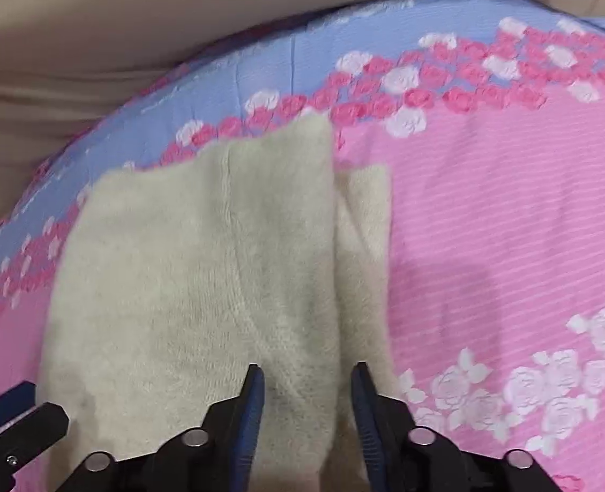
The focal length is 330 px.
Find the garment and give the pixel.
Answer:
[197,275]

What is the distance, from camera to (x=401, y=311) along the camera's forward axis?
0.743 ft

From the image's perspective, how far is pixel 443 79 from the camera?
0.306m

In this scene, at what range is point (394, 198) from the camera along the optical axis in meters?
0.261

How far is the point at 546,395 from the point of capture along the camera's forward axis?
159mm

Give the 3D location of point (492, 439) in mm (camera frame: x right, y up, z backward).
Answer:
(126, -122, -163)

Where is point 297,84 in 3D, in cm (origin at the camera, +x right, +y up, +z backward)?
(-0.6, 19.7, -37.1)

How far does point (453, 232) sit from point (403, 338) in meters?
0.089

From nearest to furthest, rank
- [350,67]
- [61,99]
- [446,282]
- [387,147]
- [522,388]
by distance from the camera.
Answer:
[522,388] < [446,282] < [387,147] < [350,67] < [61,99]

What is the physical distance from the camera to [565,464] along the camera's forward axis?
0.127 metres

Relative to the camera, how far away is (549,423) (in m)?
0.149

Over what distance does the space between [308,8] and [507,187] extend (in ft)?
1.081

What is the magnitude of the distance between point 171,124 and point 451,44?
382 mm

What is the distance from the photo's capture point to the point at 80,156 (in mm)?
558

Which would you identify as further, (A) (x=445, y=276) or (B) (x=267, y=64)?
(B) (x=267, y=64)

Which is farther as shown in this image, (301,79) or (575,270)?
(301,79)

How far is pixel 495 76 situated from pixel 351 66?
0.168 m

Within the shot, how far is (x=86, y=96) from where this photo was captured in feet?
1.608

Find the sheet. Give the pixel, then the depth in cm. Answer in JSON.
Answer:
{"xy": [545, 253], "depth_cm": 19.9}
